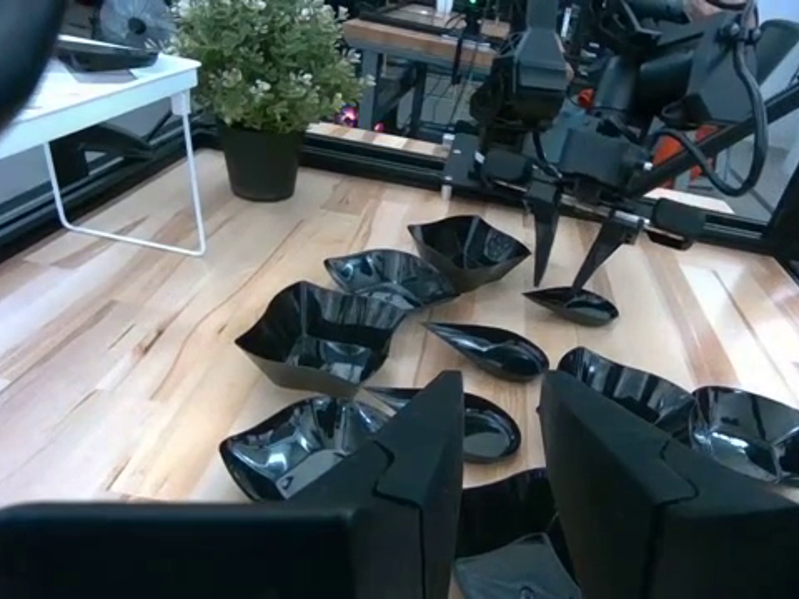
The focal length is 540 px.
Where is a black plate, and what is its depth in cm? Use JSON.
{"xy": [317, 340], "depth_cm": 38.2}
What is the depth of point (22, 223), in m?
0.43
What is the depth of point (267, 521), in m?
0.04
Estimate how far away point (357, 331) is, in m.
0.38
